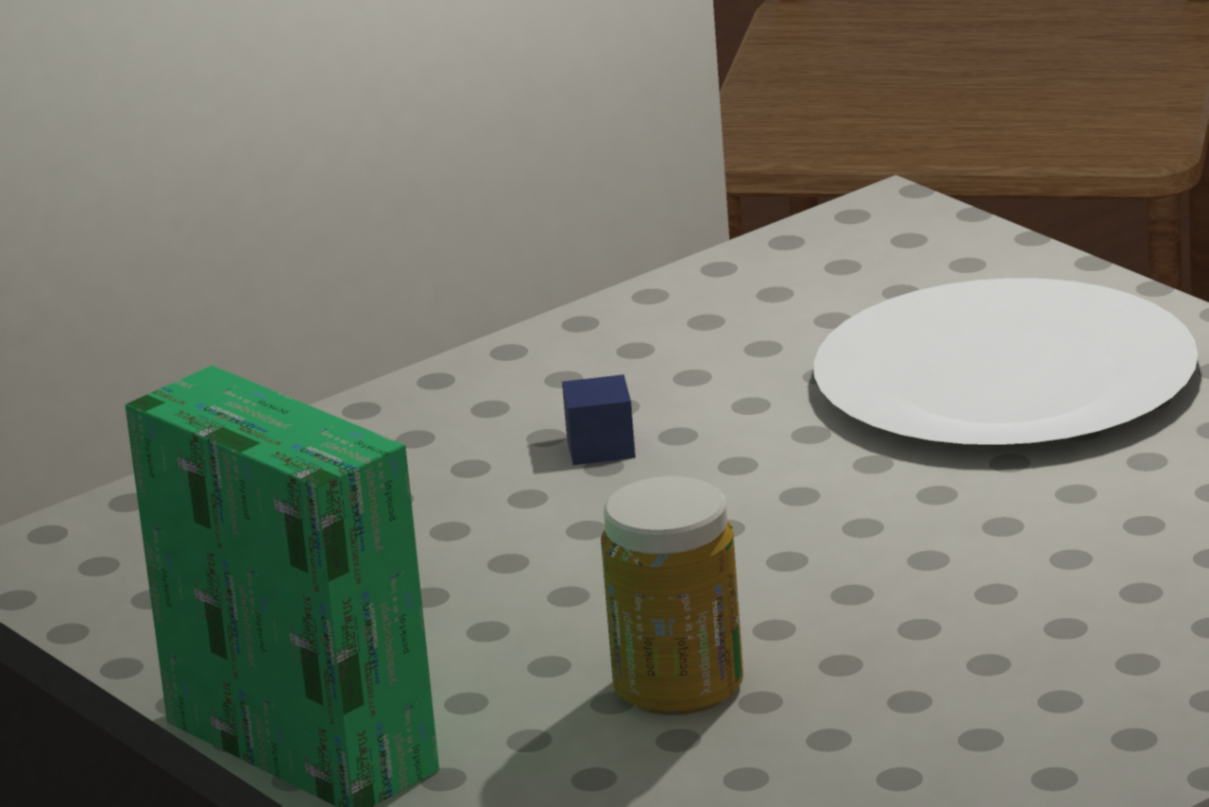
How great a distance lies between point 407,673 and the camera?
8.125ft

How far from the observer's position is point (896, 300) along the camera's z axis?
9.755ft

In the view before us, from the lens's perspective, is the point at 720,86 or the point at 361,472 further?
the point at 720,86

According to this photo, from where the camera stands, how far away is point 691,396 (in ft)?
9.532

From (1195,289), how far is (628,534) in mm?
1996

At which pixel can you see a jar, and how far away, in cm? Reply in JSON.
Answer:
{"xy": [672, 595], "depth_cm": 251.1}

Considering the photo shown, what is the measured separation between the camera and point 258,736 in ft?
8.266

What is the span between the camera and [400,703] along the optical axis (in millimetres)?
2479

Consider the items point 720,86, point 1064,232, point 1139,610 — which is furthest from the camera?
point 720,86

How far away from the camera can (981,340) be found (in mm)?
2937

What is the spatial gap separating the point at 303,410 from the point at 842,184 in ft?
5.220

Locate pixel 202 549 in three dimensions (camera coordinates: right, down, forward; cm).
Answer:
(-21.4, 7.8, 249.3)

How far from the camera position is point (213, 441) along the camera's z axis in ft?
8.035

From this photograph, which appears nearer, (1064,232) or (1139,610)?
(1139,610)

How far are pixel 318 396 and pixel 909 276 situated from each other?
0.433 meters

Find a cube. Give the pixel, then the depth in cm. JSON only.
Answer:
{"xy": [598, 420], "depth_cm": 282.1}

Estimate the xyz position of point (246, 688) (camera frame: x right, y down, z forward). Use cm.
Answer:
(-19.1, 15.3, 251.1)

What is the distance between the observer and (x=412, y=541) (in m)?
2.452
